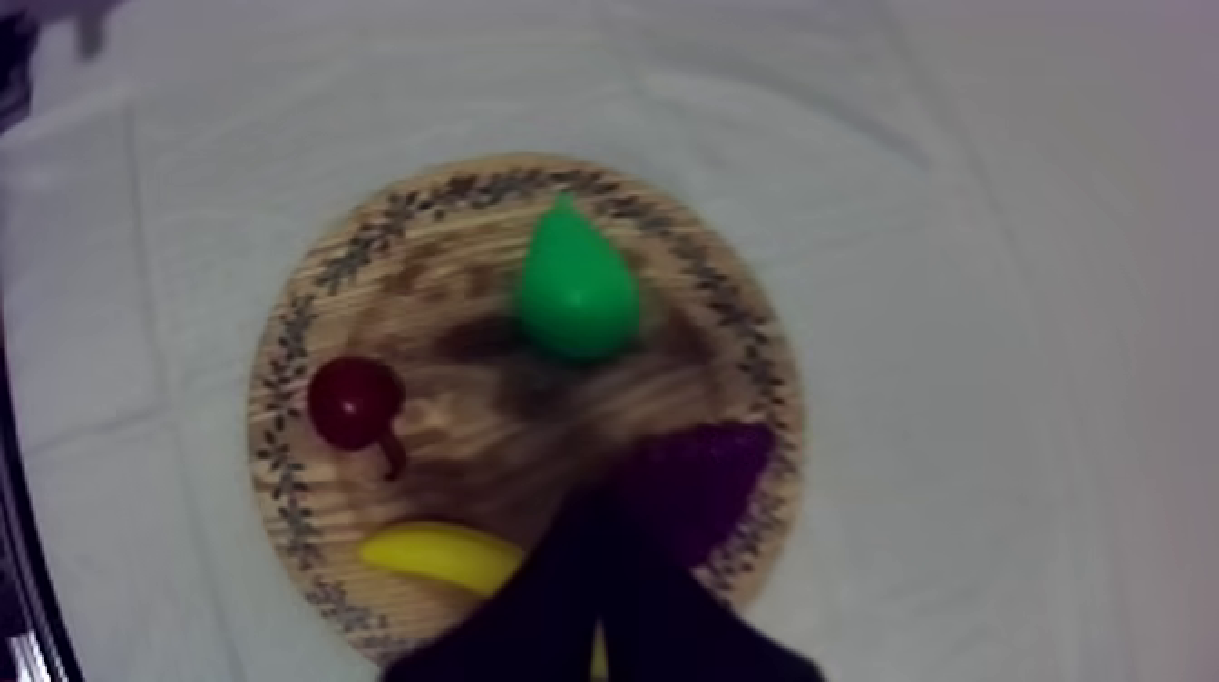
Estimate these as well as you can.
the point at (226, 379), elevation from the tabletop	0.0 cm.
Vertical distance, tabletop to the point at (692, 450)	3.8 cm.
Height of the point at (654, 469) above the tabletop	3.9 cm.
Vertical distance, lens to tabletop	37.8 cm.
